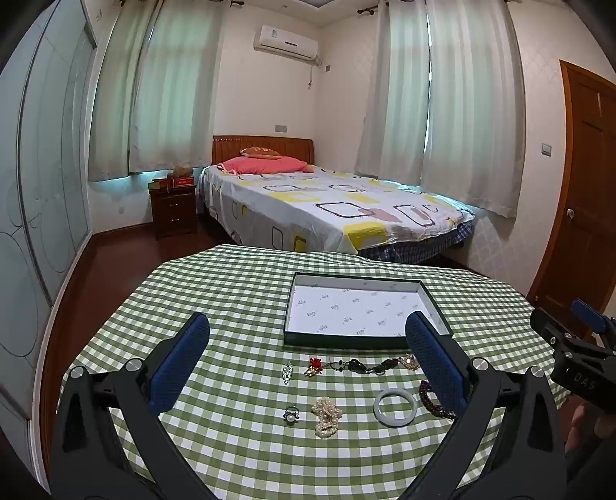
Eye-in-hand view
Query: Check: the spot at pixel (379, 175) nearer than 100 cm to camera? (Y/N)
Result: N
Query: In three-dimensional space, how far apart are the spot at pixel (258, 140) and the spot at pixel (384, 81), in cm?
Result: About 155.6 cm apart.
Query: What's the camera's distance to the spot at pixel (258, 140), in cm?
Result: Close to 254.4 cm.
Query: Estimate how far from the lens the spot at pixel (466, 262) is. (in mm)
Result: It's about 1687 mm away.
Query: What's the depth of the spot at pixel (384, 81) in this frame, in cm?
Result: Its depth is about 183.7 cm.
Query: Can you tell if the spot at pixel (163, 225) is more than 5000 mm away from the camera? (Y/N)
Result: N
